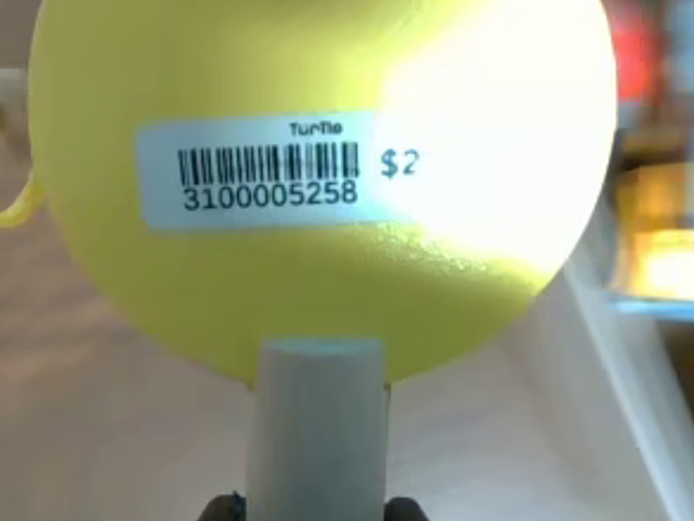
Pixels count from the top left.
Report the depth value at the point at (415,384). Answer in a sentence.
Its depth is about 0.296 m.
If I'm looking through this camera, how far away is the point at (34,415)? Tell me briefly.
0.293 m from the camera.
Checking: how far is the point at (1,233) from my camera right now? Answer in a sentence.
The point at (1,233) sits about 0.302 m away.
what is distance between the point at (673,346) and the point at (415,384)
Tell me briefly.
0.098 m
